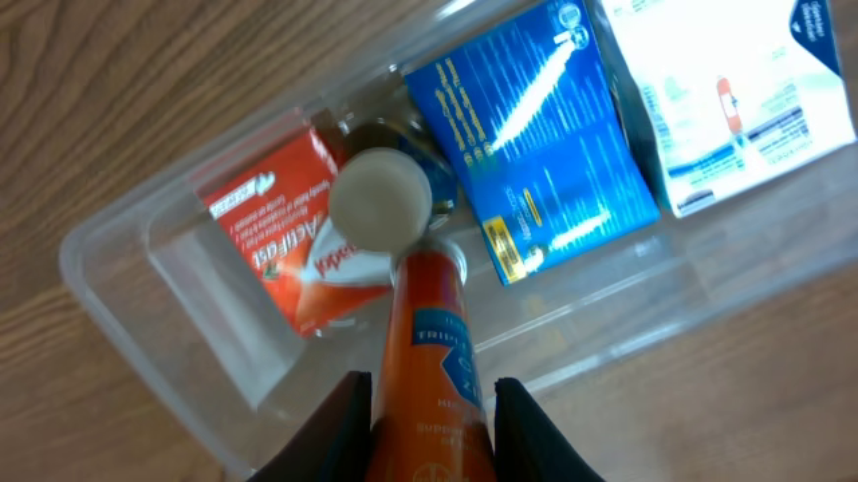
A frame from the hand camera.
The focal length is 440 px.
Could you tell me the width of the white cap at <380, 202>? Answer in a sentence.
To grasp the white cap at <380, 202>, the gripper must open about 1.1 inches.

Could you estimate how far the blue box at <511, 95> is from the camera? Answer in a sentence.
The camera is separated from the blue box at <511, 95> by 7.3 inches.

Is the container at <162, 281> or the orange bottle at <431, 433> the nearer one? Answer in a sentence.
From the camera's viewpoint, the closer of the container at <162, 281> and the orange bottle at <431, 433> is the orange bottle.

